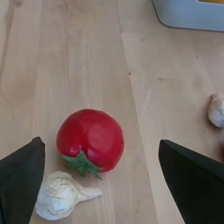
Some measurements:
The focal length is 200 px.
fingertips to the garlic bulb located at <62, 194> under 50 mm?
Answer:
No.
